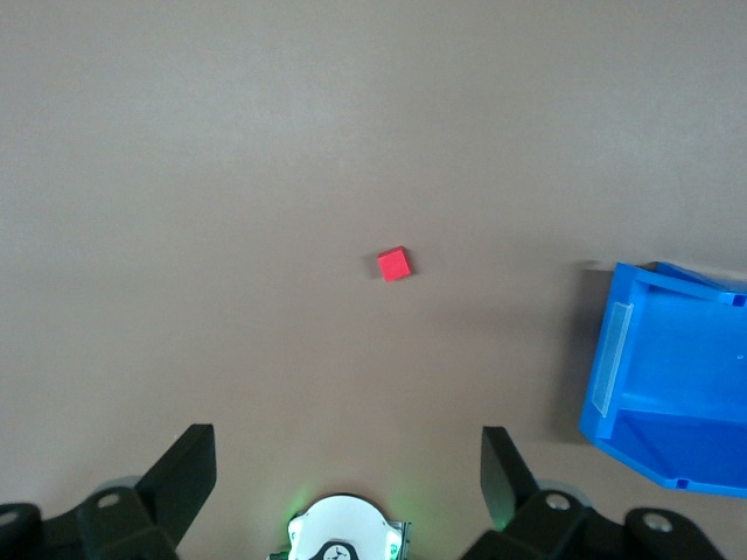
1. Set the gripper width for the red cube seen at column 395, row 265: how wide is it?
3.9 centimetres.
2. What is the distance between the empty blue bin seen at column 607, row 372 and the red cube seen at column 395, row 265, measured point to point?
31.0 centimetres.
